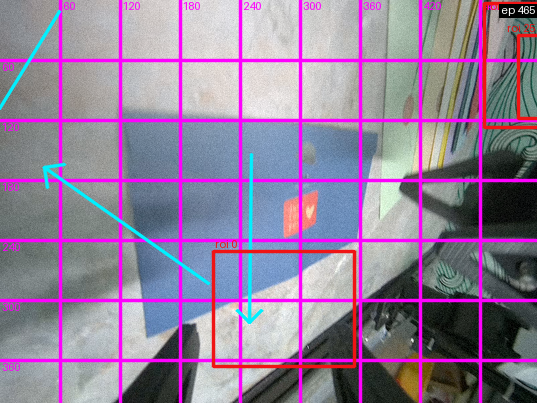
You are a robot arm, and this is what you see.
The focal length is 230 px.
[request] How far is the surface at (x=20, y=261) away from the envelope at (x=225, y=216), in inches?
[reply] 3
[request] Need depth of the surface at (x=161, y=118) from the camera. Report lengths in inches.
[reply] 4
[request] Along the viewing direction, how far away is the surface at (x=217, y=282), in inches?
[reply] 6
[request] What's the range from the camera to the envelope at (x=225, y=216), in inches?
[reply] 5
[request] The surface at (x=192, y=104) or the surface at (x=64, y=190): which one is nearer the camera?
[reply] surface at (x=64, y=190)
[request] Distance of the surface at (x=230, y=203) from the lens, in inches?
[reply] 5
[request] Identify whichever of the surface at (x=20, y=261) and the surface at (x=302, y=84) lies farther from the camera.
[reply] surface at (x=302, y=84)
